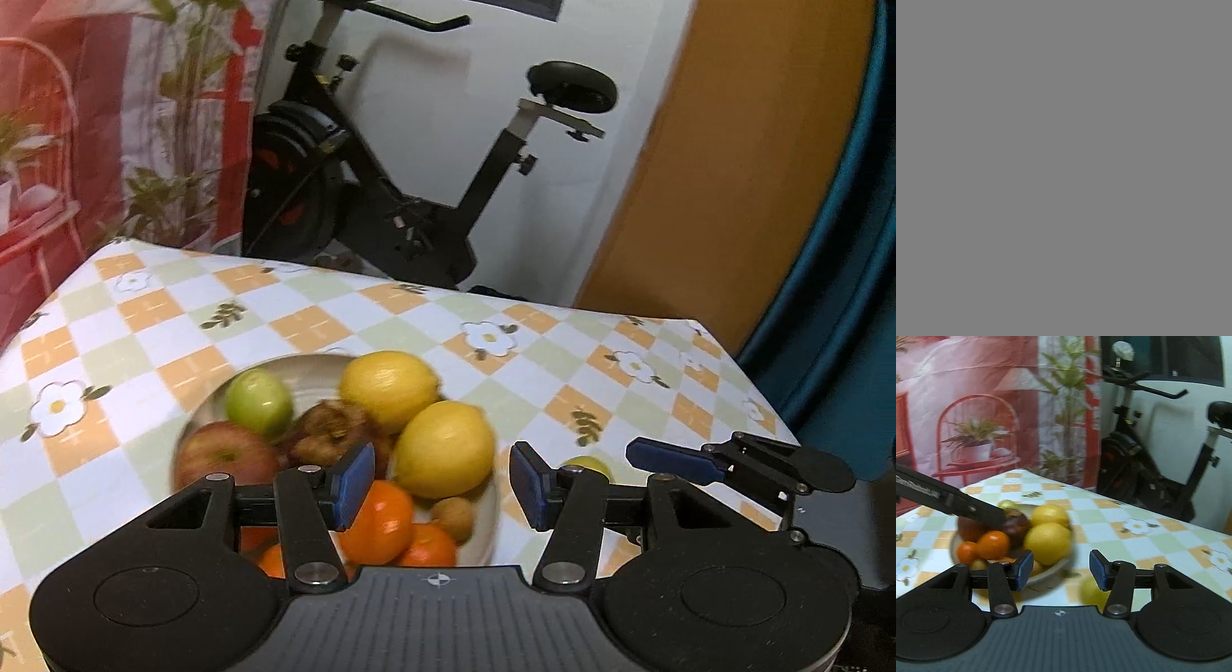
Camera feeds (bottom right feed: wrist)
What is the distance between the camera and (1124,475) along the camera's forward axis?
112.2 centimetres

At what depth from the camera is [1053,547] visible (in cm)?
22.4

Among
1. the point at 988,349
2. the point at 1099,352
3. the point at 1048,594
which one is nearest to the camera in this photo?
the point at 1048,594

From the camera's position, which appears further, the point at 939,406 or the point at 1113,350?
the point at 1113,350

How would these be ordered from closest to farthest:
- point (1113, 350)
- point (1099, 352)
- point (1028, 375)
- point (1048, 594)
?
point (1048, 594), point (1028, 375), point (1099, 352), point (1113, 350)

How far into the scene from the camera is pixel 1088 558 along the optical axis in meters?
0.269

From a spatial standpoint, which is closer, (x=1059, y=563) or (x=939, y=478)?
(x=1059, y=563)

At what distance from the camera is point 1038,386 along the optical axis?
81.8 centimetres

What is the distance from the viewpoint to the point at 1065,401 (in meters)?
0.916

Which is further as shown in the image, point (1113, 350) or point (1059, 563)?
point (1113, 350)

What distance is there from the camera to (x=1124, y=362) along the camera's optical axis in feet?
3.987

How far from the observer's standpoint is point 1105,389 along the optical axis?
1286 millimetres

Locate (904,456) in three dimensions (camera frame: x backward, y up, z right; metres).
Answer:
(-0.634, 0.220, -0.721)

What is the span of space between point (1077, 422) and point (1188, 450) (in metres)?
0.684

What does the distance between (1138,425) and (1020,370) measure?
0.909m

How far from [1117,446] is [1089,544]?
3.104 feet

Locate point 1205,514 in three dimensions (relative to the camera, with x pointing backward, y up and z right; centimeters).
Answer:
(-91.9, -5.9, 84.5)

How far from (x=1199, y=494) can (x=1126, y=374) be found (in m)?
0.861

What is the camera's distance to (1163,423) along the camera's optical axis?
1069 millimetres

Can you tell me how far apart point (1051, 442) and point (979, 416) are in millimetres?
402

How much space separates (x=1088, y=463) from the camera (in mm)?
1140

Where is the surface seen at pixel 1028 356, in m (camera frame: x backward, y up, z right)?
(-0.718, 0.712, -0.168)

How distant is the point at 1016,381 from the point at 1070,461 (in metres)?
0.533
